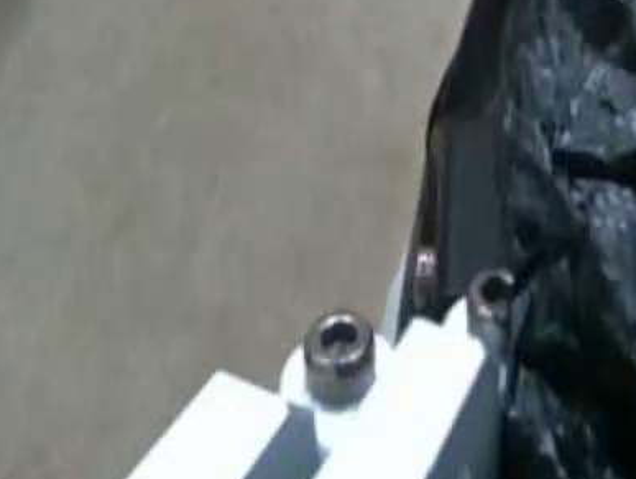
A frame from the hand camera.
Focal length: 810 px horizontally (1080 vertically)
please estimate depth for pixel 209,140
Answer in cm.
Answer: 59.3 cm
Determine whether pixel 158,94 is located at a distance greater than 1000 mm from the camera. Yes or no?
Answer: No
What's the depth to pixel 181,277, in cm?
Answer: 55.0 cm
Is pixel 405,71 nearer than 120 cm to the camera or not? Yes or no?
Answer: Yes
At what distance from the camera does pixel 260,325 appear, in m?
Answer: 0.536 m
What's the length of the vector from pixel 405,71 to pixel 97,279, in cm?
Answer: 24.2 cm
